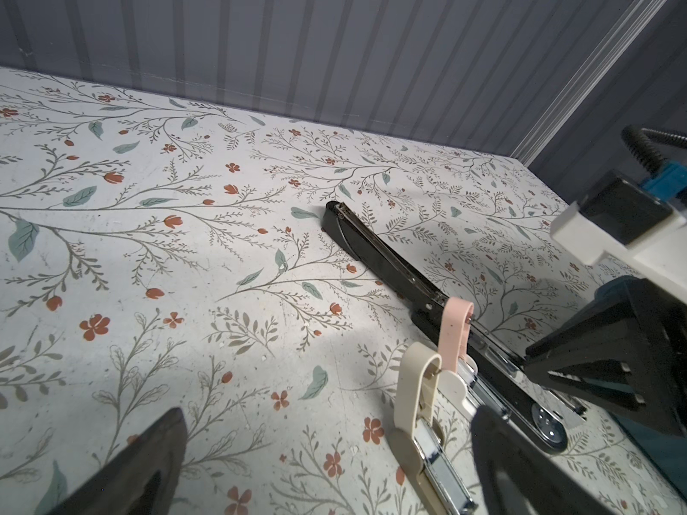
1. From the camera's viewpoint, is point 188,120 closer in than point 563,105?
yes
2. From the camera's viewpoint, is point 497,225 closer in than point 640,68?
yes
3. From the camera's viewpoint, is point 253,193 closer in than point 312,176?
yes
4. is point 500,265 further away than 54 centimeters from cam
no
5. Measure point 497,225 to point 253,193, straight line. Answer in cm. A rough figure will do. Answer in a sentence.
Point 253,193 lies at a distance from point 497,225 of about 39 centimeters.
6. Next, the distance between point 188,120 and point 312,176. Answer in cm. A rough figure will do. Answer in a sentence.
From point 188,120 to point 312,176 it is 17 centimeters.
